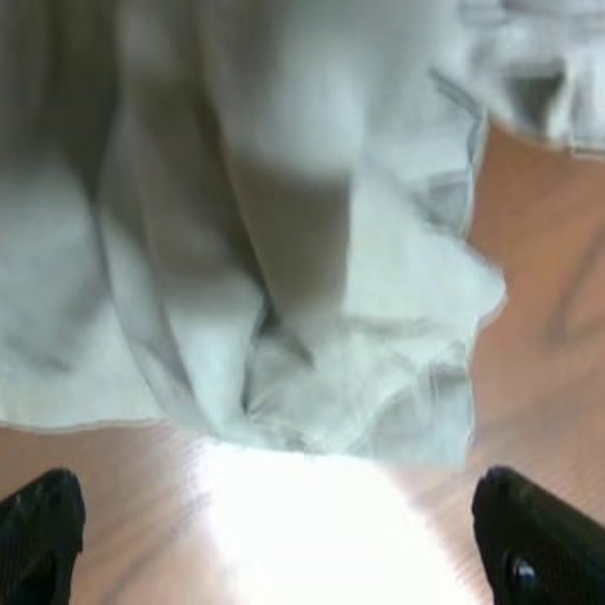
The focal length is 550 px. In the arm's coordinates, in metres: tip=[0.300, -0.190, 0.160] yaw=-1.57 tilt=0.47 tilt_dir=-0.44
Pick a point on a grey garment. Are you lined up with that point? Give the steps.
Grey garment: pixel (219, 278)
Going straight down, the gripper lands at: (205, 365)
Offset right in the image ≈ 0.006 m
Offset up in the image ≈ 0.039 m
Image right, in the arm's axes = (cos(yaw), sin(yaw)) = (cos(-1.57), sin(-1.57)) = (0.001, -1.000)
Image up, in the arm's axes = (-sin(yaw), cos(yaw)) = (1.000, 0.001)
Move = offset right × image right + offset up × image up = 0.006 × (0.001, -1.000) + 0.039 × (1.000, 0.001) = (0.039, -0.006) m
New position = tip + move = (0.300, -0.190) + (0.039, -0.006) = (0.339, -0.196) m
Length of the move = √(0.039² + (-0.006)²) = 0.039 m
Lined up (within 0.02 m)? 0.039 ≥ 0.02, so no
